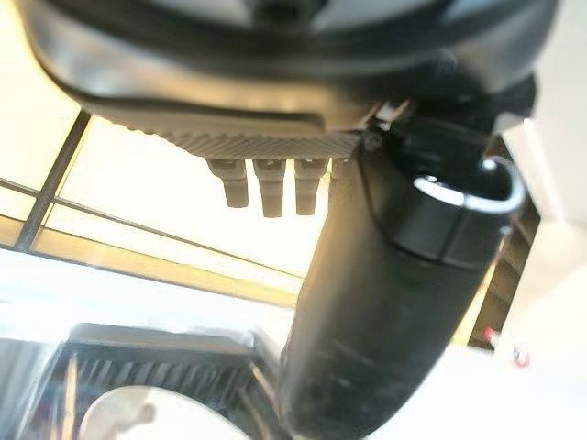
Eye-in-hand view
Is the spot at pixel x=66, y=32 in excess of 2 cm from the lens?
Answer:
Yes
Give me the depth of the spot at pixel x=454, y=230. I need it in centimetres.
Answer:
5.3 cm
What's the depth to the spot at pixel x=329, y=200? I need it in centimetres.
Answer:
7.7 cm
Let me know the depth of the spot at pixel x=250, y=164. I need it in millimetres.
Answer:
123 mm
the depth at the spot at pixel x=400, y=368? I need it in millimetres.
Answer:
72 mm
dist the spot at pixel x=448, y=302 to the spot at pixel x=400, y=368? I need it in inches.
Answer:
0.9 in
